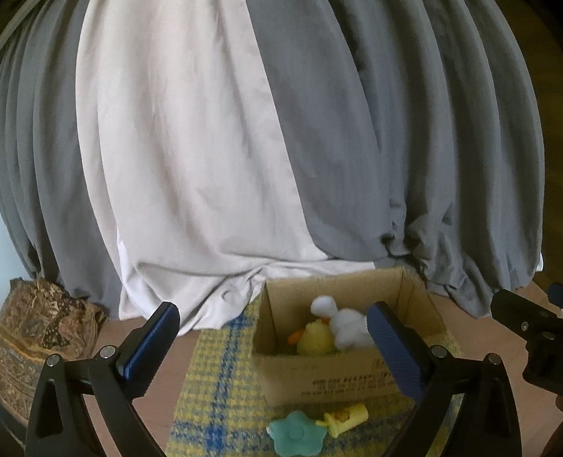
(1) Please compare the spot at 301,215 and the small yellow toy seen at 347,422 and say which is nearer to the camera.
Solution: The small yellow toy seen at 347,422.
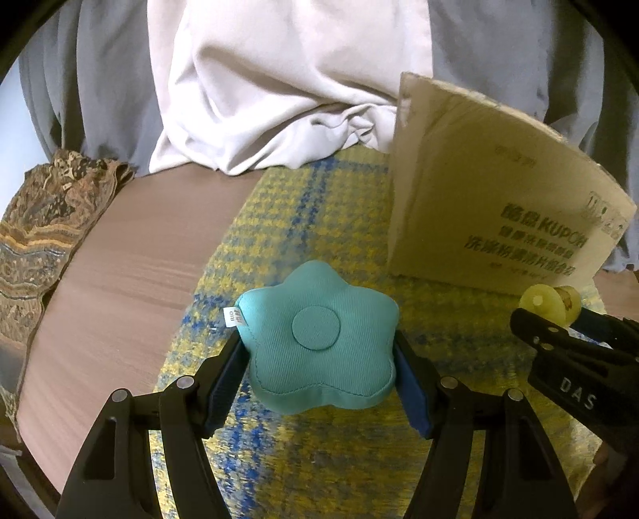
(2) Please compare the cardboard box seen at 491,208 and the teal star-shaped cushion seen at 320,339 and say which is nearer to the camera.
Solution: The teal star-shaped cushion.
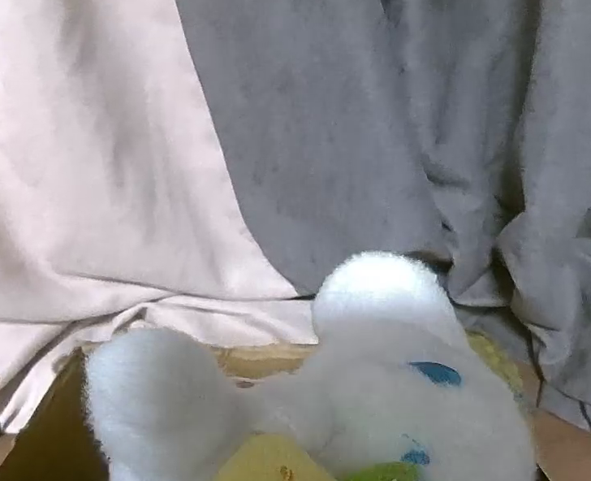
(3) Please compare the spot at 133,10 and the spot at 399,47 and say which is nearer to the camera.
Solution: The spot at 399,47.
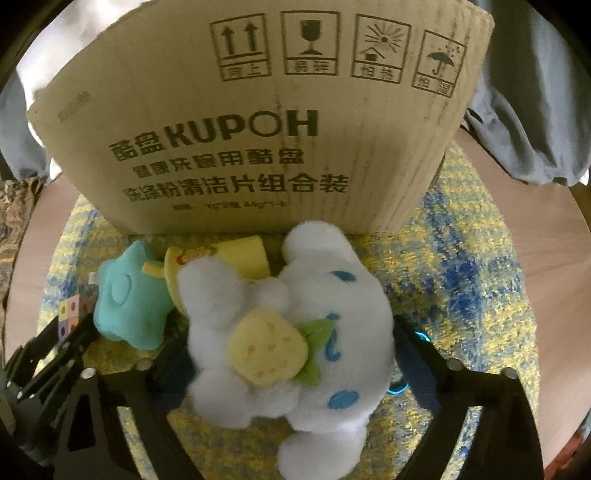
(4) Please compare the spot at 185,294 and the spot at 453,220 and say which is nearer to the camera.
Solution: The spot at 185,294.
